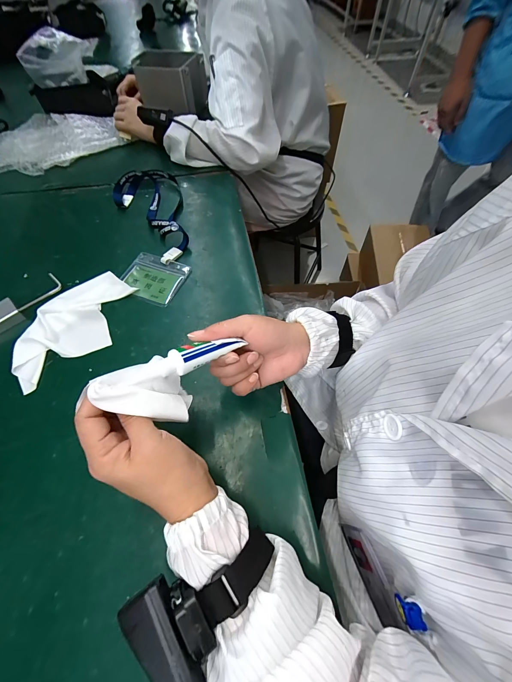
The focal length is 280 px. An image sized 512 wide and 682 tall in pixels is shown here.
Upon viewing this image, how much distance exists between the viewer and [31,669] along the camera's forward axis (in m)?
0.23

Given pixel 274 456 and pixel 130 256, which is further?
pixel 130 256

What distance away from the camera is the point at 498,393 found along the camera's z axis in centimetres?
15.4

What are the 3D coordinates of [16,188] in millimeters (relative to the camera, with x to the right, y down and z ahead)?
(-483, -308, 560)

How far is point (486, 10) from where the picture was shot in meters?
0.68

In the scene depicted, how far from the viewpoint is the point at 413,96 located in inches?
79.84

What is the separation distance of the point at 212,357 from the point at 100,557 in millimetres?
224

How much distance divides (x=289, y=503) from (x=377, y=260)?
1.18 m

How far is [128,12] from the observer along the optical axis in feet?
3.75

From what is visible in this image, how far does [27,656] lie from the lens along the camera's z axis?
23.7 cm

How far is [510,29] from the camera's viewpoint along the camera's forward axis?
0.69m

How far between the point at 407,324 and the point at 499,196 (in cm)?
11.2

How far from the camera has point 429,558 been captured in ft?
0.58

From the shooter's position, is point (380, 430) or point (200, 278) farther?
point (200, 278)

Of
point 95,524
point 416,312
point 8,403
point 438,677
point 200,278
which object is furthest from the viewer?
point 200,278

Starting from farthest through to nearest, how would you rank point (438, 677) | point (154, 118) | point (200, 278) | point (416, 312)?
point (154, 118)
point (200, 278)
point (416, 312)
point (438, 677)

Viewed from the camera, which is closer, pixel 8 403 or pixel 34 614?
pixel 34 614

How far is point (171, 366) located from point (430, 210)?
4.321 feet

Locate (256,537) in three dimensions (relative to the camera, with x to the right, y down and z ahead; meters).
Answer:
(0.000, 0.164, 0.231)

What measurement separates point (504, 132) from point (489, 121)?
0.06 meters

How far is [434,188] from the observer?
1034 millimetres

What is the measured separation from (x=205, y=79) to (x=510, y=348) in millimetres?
862

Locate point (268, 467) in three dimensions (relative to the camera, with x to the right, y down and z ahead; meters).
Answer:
(0.014, 0.139, 0.305)
